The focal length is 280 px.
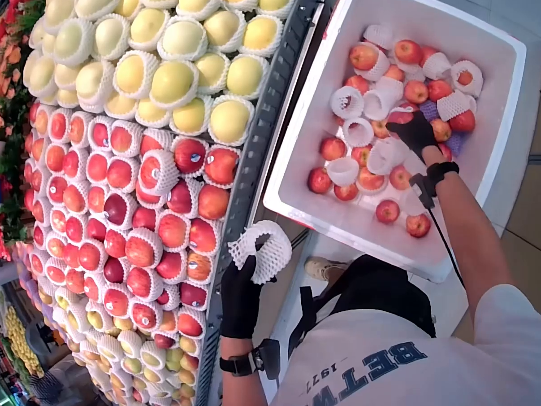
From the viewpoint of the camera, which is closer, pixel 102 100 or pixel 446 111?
pixel 102 100

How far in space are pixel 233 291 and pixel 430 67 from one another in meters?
0.729

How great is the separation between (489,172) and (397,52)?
1.321ft

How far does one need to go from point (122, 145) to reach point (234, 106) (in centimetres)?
26.6

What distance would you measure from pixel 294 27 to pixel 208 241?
506 millimetres

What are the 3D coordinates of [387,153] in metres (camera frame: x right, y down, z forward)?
(0.324, -0.140, 0.718)

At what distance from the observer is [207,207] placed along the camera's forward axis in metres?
0.574

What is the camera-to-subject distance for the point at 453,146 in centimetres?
64.6

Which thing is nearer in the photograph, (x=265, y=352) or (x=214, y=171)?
(x=265, y=352)

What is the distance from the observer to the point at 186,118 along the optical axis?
1.723 ft

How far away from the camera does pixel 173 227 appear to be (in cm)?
58.9

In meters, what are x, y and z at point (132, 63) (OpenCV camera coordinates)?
(-0.276, -0.266, 0.442)

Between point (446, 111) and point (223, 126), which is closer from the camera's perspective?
point (223, 126)

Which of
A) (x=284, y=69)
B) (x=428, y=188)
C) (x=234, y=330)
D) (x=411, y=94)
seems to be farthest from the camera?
(x=411, y=94)

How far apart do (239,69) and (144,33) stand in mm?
217

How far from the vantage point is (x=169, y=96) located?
46.7 cm

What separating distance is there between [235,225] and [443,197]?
45.0 cm

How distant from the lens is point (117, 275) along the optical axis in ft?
2.115

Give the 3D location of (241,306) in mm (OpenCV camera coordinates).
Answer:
(-49, 166, 426)

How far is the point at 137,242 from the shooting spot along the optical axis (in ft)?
1.817

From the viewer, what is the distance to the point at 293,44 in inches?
21.60

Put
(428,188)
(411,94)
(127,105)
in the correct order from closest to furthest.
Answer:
(428,188), (127,105), (411,94)

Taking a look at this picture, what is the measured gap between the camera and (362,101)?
670mm
